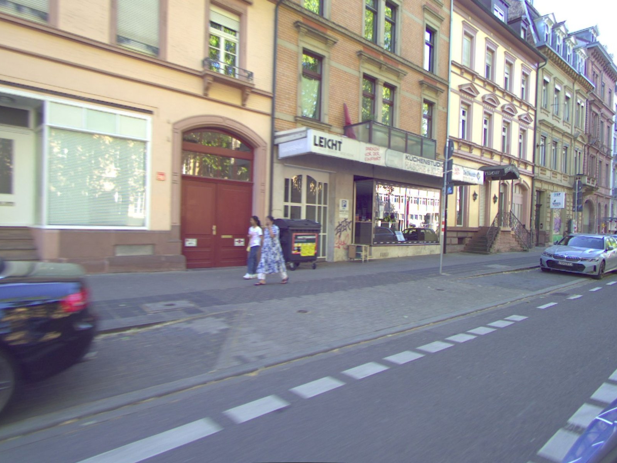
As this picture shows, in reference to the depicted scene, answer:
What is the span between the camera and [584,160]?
3192 centimetres

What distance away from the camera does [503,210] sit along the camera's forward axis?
23.6 meters

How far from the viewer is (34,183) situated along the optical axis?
28.6 ft

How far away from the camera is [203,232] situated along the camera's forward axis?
1079cm

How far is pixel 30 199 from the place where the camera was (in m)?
8.68

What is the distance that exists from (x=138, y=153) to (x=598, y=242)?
1588cm

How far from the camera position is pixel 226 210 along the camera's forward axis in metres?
11.2

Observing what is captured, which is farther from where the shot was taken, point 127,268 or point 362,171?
point 362,171

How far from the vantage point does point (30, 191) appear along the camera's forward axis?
8697 mm

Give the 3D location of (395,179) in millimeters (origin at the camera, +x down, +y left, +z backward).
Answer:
(-2081, -3614, -15987)

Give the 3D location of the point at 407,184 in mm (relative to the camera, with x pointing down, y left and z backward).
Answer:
(-1949, -4218, -16495)

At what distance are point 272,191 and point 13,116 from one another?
6576 millimetres

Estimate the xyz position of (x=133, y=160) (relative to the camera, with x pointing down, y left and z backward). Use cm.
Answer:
(-167, 430, -928)

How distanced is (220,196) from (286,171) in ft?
8.54

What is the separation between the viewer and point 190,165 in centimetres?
1594

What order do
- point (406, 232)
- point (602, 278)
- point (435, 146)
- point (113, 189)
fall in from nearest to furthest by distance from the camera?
point (113, 189) → point (602, 278) → point (435, 146) → point (406, 232)

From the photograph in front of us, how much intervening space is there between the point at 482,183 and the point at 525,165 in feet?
18.4

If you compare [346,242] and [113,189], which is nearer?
[113,189]

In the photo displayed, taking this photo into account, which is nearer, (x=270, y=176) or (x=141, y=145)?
(x=141, y=145)

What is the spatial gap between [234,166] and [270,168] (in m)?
1.98

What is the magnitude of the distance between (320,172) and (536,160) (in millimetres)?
19017

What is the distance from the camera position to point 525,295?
9059 millimetres

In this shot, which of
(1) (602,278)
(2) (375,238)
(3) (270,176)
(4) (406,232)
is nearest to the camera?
(3) (270,176)
